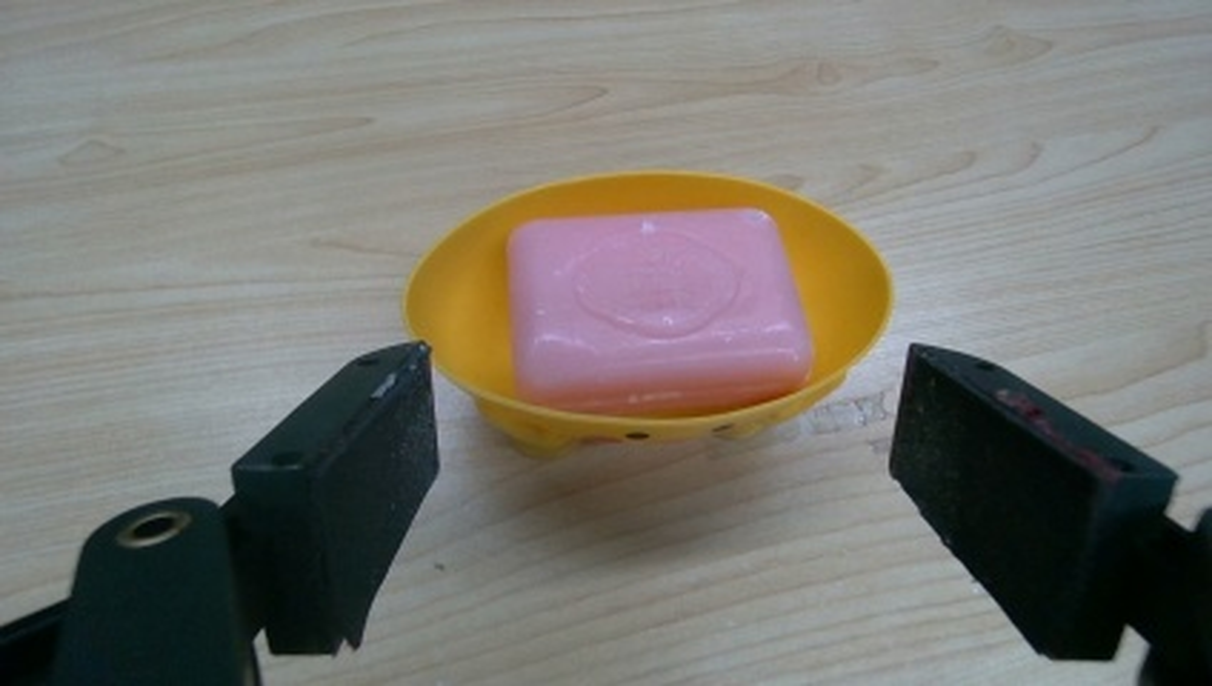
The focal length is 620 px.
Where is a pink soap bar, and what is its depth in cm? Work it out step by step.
Location: (653, 295)
Edges: (514, 321), (799, 305)
Span in the image = √((799 − 514)² + (321 − 305)²) = 285 px
Actual span ≈ 7.3 cm
Distance from the camera = focal length × actual span / span in the image = 620 × 7.3 / 285 = 15.9 cm
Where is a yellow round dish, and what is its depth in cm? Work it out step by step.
Location: (455, 292)
Edges: (411, 333), (889, 282)
Span in the image = √((889 − 411)² + (333 − 282)²) = 481 px
Actual span ≈ 12.6 cm
Distance from the camera = focal length × actual span / span in the image = 620 × 12.6 / 481 = 16.2 cm
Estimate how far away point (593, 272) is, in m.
0.161
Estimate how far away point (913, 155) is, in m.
0.268
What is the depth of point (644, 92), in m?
0.273
